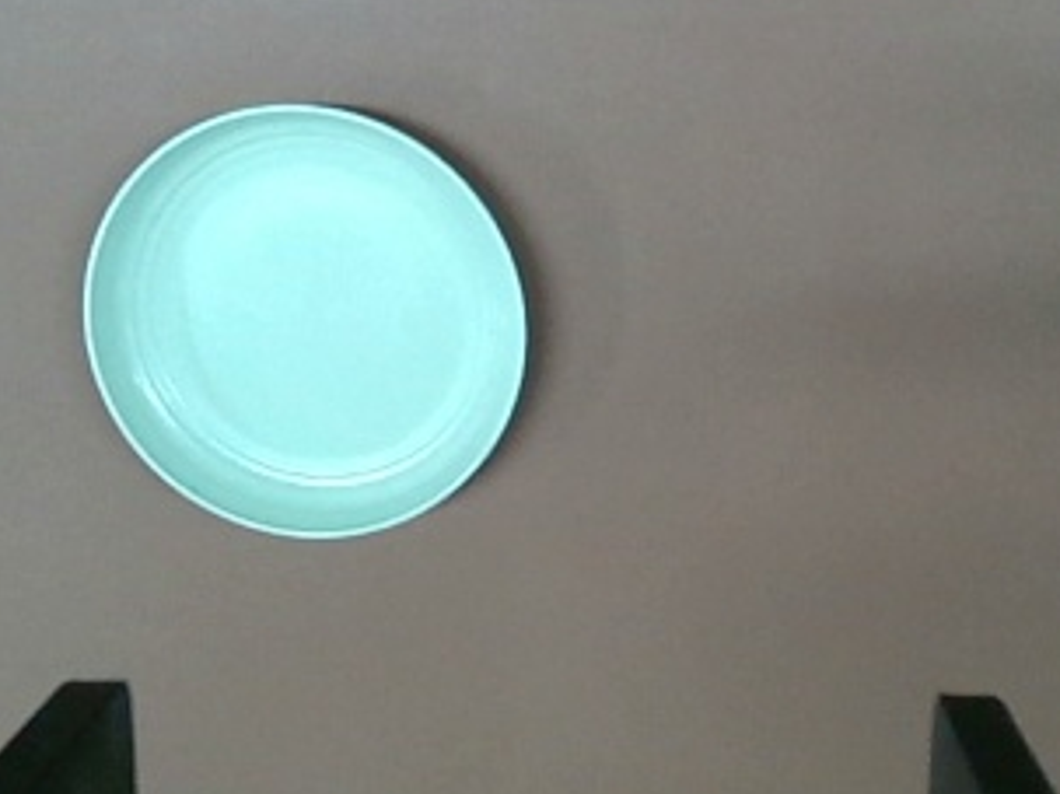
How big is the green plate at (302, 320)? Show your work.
Physical size ~ 19.8 cm
Opposite edges: (85, 321), (526, 321)
Apparent size = 526 - 85 = 441 px
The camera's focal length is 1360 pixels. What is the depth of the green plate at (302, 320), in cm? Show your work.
Distance = focal length * physical size / apparent size = 1360 * 19.8 / 441 = 61.1 cm
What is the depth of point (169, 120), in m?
0.611
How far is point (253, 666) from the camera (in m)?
0.666
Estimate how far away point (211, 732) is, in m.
0.675
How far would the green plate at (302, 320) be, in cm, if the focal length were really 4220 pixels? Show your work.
Distance = focal length * physical size / apparent size = 4220 * 19.8 / 441 = 189.5 cm
